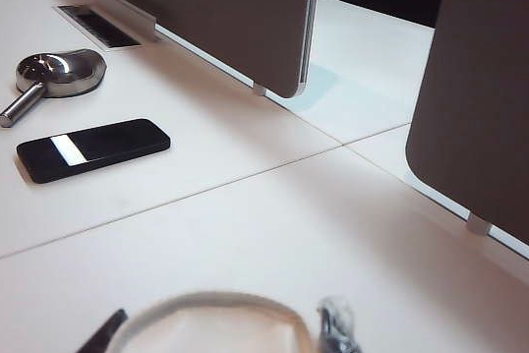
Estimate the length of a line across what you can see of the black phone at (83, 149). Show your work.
True span ≈ 16.2 cm
Endpoints: (25, 165), (161, 130)
Apparent span = √((161 − 25)² + (165 − 130)²) = 140 px
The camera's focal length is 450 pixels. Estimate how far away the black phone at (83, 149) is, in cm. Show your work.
Distance = focal length × true span ÷ apparent span = 450 × 16.2 ÷ 140 = 52.1 cm
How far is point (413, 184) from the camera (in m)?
0.54
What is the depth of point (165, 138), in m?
0.57
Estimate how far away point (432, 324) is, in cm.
36.5
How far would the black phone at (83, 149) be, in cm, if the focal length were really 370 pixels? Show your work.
Distance = focal length × true span ÷ apparent span = 370 × 16.2 ÷ 140 = 42.8 cm
